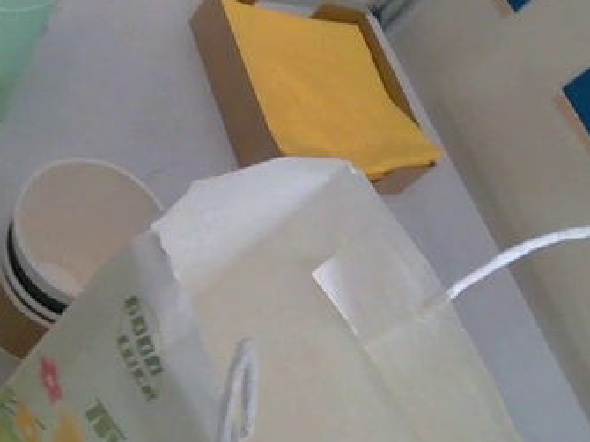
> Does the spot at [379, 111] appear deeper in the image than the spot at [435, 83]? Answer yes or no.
No.
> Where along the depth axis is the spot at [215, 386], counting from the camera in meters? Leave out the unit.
0.207
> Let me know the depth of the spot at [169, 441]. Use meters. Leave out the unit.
0.222
